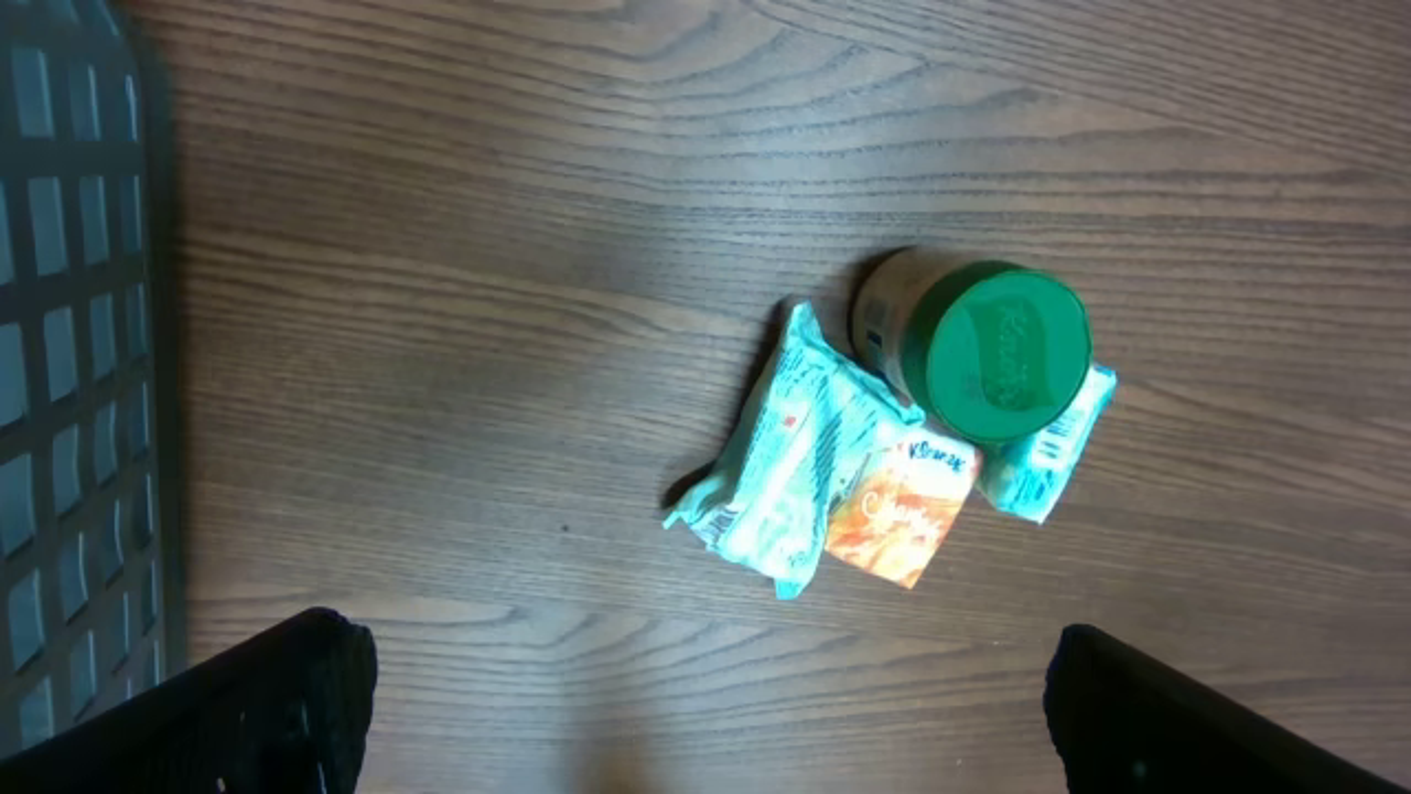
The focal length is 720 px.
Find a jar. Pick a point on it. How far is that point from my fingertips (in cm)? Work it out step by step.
Where the fingertips would meet: pixel (700, 652), depth ≈ 9.5 cm
Jar: pixel (973, 334), depth ≈ 25.4 cm
Forward = object depth − fingertip depth = 25.4 − 9.5 = 15.9 cm
Right of the fingertips ≈ 9.5 cm
Down from the fingertips ≈ -5.7 cm
Straight-line distance = √(forward² + right² + down²) = √(15.9² + 9.5² + (-5.7)²) = 19.4 cm
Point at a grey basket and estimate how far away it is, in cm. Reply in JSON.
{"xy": [84, 506], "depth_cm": 22.3}
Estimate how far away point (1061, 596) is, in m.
0.399
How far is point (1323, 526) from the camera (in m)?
0.409
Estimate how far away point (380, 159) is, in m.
0.289
